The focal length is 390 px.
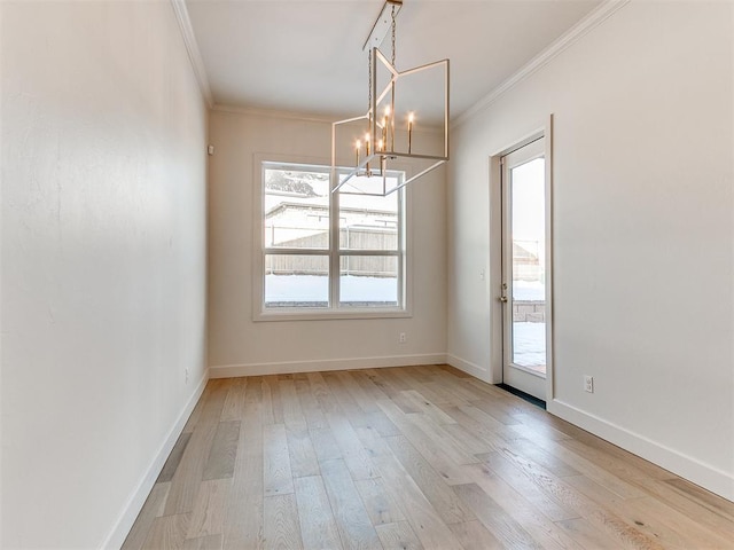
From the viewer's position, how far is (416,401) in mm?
3312

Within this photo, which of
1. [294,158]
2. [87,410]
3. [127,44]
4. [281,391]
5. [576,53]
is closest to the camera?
[87,410]

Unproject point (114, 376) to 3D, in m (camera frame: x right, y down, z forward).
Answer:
(-0.98, 0.39, 1.51)

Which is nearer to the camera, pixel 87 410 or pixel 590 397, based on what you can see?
pixel 87 410

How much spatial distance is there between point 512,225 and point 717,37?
78.4 inches

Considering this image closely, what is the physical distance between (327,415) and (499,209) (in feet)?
8.31

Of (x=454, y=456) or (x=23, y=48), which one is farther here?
(x=454, y=456)

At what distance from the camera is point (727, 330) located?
1913 millimetres

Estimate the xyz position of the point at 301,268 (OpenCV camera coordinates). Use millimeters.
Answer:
(-742, -71, 4391)

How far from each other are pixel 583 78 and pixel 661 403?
2201 millimetres

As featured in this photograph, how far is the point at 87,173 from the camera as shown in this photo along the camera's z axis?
1.29m

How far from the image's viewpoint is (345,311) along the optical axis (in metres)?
4.43

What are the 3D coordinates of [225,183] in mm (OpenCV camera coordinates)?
(-1478, -951, 4070)

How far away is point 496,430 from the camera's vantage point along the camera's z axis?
2707 mm

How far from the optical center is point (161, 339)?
218cm

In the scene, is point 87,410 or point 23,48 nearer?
point 23,48

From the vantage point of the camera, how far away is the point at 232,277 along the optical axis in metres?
4.08

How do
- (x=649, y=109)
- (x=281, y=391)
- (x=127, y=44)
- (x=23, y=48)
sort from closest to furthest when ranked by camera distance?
1. (x=23, y=48)
2. (x=127, y=44)
3. (x=649, y=109)
4. (x=281, y=391)

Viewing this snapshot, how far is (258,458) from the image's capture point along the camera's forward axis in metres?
2.29

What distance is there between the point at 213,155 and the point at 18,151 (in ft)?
10.9

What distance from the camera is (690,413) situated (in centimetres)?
207

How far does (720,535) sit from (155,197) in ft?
9.93

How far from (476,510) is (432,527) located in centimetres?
25
